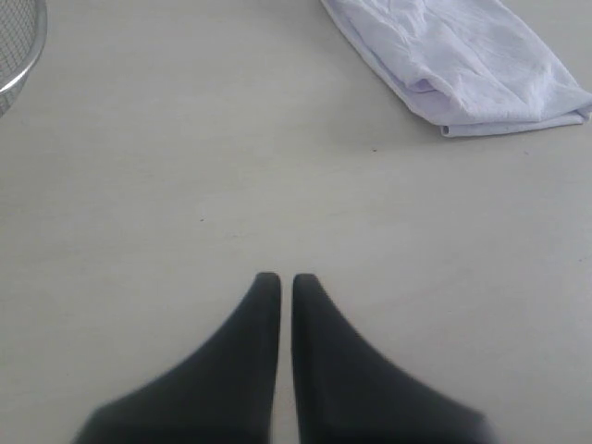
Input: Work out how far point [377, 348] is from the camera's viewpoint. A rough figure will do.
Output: 29 centimeters
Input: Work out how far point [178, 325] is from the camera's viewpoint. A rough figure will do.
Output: 27 centimeters
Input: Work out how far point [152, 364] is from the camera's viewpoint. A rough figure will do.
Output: 25 centimeters
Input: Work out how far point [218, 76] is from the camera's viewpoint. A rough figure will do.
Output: 43 centimeters
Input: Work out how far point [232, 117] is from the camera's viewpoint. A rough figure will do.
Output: 40 centimeters
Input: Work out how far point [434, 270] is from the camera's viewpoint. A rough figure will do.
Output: 34 centimeters
